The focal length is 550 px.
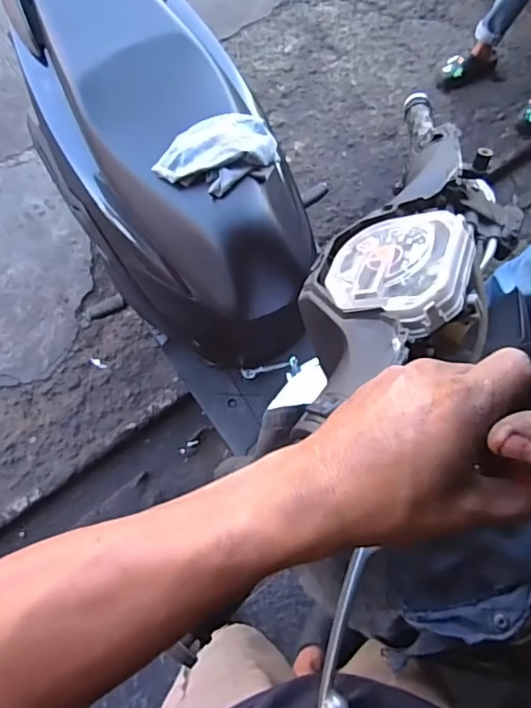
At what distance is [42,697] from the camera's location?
0.801 ft

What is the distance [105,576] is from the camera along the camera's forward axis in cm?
25.1

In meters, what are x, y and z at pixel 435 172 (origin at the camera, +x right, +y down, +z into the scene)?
(0.165, -0.177, 0.517)

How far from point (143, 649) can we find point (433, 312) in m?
0.293

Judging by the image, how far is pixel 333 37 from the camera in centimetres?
193.5

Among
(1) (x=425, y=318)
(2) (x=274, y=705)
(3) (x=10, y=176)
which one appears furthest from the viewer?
(3) (x=10, y=176)

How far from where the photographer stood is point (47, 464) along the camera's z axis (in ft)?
4.598

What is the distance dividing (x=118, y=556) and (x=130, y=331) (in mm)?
1319

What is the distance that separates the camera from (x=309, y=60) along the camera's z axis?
6.241ft

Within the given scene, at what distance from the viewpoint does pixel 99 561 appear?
256 mm

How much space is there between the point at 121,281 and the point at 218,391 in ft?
0.972

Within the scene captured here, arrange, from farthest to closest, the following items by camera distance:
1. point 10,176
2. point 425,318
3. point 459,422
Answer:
point 10,176
point 425,318
point 459,422

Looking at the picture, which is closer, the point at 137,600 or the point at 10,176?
the point at 137,600

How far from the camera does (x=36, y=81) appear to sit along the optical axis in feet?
3.091

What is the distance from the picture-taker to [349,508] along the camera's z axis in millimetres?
249

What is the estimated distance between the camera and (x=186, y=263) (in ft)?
2.970

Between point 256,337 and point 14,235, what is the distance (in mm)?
947

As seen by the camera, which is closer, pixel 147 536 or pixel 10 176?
pixel 147 536

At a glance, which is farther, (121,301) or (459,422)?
(121,301)

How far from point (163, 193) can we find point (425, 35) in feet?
5.068

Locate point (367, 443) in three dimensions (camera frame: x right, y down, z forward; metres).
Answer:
(0.048, 0.041, 0.253)

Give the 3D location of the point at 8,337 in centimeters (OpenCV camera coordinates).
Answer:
(-70.7, -4.9, 152.6)

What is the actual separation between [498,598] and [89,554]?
0.434 m
